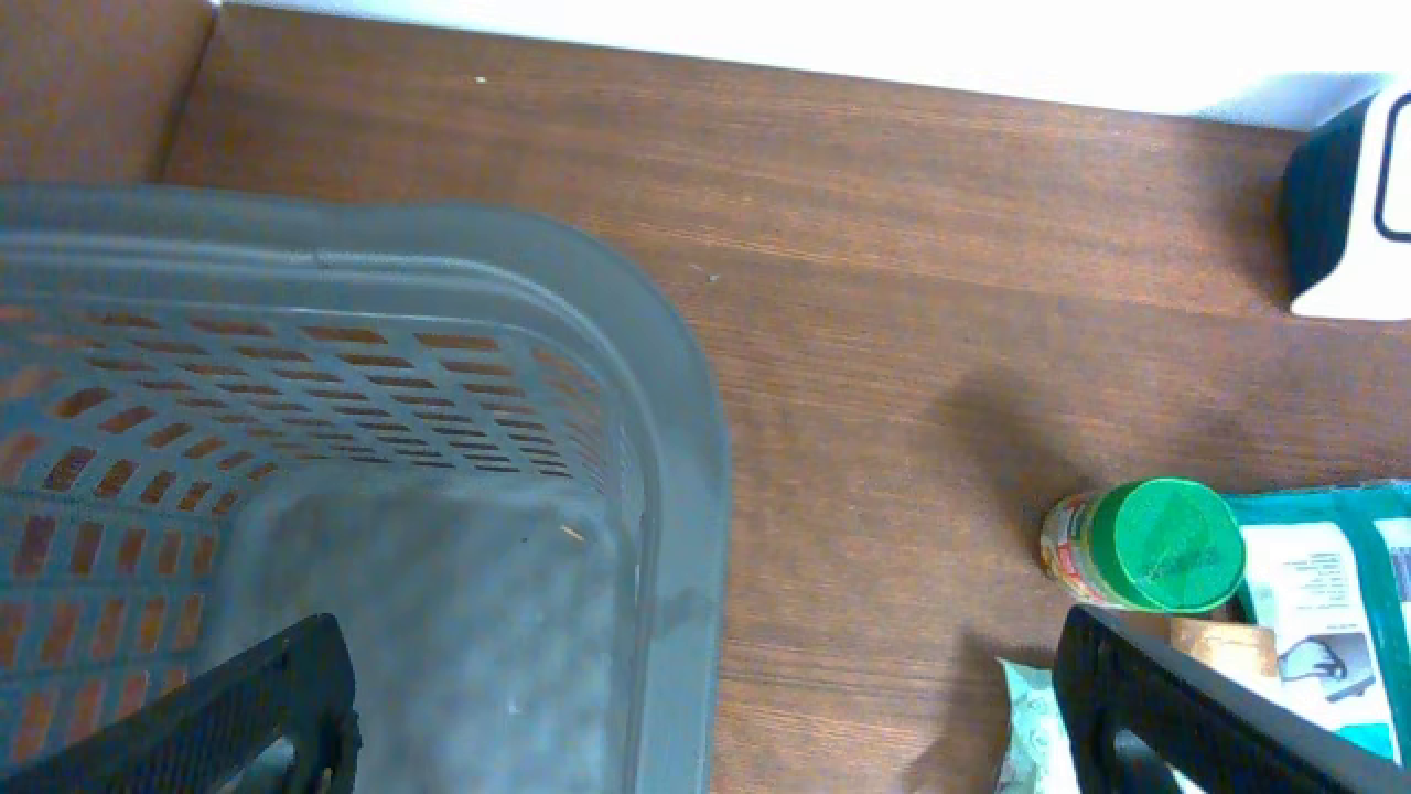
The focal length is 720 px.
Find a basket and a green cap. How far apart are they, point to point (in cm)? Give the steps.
Basket: pixel (364, 417), depth ≈ 31.0 cm
Green cap: pixel (1169, 541), depth ≈ 35.4 cm
Offset in the image plane ≈ 38.5 cm
Depth offset = 35.4 - 31.0 = 4.4 cm
Total distance = √(offset in the image plane² + depth offset²) = √(38.5² + 4.4²) = 38.8 cm
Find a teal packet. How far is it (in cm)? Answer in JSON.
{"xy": [1326, 592], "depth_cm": 41.1}
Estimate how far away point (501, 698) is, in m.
0.386
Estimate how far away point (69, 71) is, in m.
0.430
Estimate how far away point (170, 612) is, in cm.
36.5
